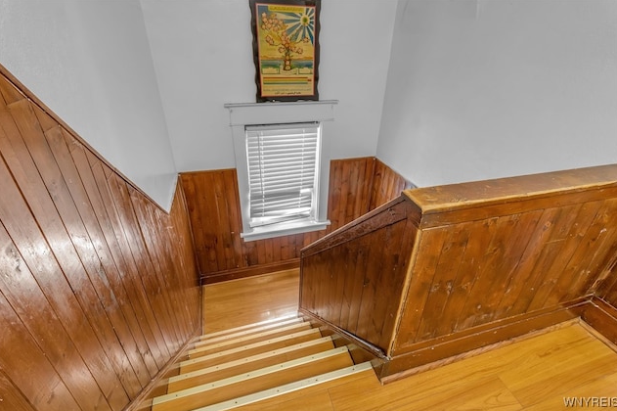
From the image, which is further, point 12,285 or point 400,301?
point 400,301

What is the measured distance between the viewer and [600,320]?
1.50 m

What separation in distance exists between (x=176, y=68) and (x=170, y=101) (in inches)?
11.3

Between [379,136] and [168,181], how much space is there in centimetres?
219

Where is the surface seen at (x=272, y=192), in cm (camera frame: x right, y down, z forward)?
(-40, -15, 344)

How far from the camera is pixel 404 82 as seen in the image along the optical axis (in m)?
2.82

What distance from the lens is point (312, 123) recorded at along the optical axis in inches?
124

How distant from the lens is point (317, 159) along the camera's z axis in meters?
3.36

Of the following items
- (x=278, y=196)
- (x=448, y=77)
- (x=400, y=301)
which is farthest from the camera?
(x=278, y=196)

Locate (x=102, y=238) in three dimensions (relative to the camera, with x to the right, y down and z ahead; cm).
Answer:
(-78, 12, 117)

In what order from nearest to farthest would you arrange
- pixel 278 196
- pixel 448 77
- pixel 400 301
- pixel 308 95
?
pixel 400 301 → pixel 448 77 → pixel 308 95 → pixel 278 196

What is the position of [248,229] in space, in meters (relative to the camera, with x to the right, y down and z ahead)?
(-0.69, 0.28, 3.54)

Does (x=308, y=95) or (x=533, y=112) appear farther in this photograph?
(x=308, y=95)

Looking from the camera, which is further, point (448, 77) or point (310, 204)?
point (310, 204)

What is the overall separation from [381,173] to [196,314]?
7.85 ft

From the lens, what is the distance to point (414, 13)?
8.40 feet

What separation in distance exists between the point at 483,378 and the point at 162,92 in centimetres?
295

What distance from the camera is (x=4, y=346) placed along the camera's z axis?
0.69 meters

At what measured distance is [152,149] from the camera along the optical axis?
2.11 meters

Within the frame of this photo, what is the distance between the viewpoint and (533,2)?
1.64 m

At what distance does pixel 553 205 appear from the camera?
1050 mm

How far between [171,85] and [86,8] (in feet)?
4.49

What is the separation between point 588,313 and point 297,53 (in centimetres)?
272
